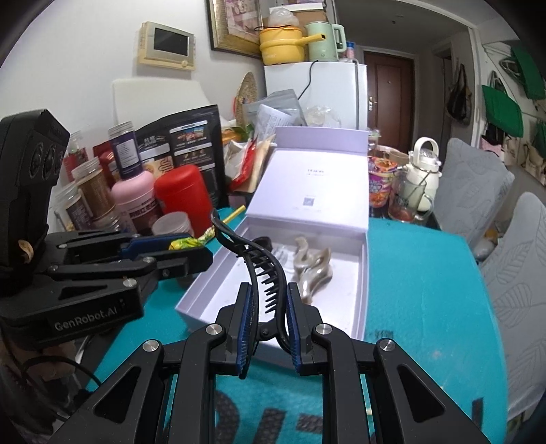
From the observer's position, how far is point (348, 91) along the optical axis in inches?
30.43

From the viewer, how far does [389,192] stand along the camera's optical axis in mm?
471

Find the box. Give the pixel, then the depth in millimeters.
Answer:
(201,301), 286 millimeters

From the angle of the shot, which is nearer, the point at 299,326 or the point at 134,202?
the point at 299,326

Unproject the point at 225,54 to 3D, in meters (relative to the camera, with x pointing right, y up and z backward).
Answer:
(-0.186, 0.771, -0.653)

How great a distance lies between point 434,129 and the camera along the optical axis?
2.083 meters

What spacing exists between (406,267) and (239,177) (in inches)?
15.72

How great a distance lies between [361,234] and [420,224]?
0.225 m

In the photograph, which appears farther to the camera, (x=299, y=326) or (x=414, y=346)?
(x=414, y=346)

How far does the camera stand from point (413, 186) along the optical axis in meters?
0.386

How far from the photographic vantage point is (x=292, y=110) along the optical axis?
1.786ft

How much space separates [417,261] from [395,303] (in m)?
0.112

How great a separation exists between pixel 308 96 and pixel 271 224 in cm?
81.6

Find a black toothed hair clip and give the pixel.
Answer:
(262,269)

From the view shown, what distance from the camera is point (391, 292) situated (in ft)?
0.924

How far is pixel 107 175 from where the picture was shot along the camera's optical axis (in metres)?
0.374

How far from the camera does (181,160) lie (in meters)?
0.421

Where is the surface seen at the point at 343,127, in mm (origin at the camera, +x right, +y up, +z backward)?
(371, 520, -894)

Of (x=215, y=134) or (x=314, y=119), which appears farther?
(x=314, y=119)
